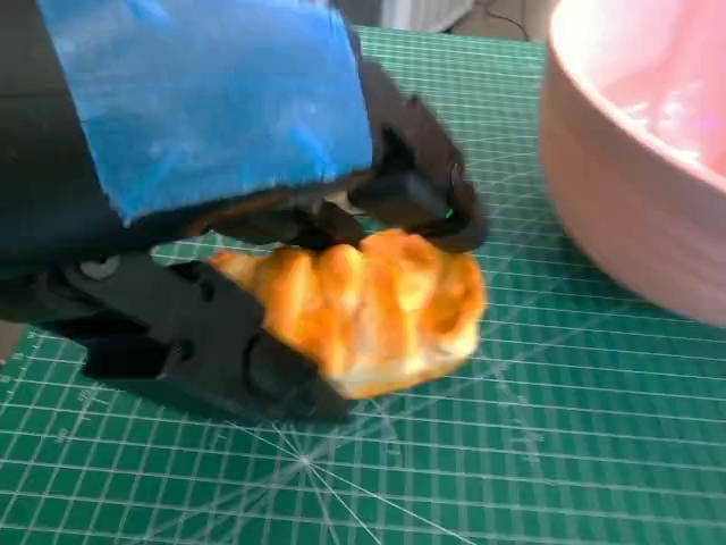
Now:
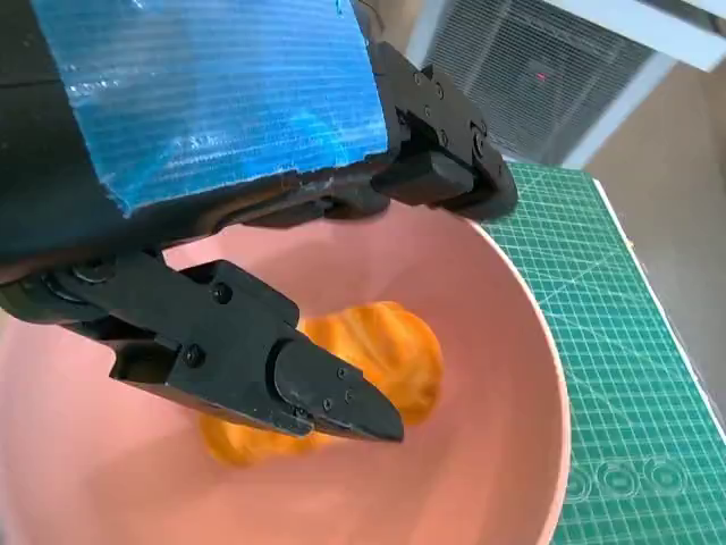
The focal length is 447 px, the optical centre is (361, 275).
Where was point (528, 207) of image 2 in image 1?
out of view
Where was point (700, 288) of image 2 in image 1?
out of view
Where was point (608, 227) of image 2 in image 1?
out of view
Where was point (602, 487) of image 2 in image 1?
out of view
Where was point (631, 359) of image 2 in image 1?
out of view
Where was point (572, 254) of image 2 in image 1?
out of view
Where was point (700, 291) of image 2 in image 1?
out of view
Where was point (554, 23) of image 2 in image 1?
out of view
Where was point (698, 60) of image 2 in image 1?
out of view
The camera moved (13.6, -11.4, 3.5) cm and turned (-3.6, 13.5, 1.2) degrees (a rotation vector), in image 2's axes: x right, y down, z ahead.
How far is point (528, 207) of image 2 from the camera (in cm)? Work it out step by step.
In image 1: out of view, so can't triangulate
Estimated depth ≈ 38.0 cm
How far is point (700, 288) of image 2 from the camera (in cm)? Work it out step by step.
In image 1: out of view, so can't triangulate
Estimated depth ≈ 137.1 cm
